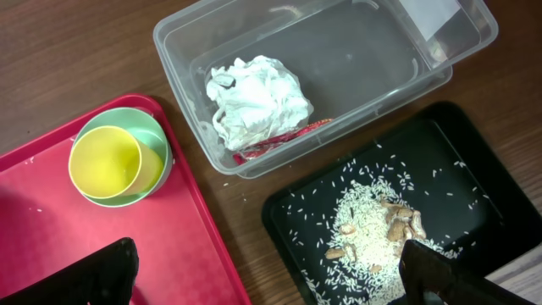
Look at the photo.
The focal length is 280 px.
Please report the distance between the fingertips and the yellow-green cup.
It's 11.7 inches.
Current distance from fingertips to the red serving tray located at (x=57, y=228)?
That's about 15.1 inches.
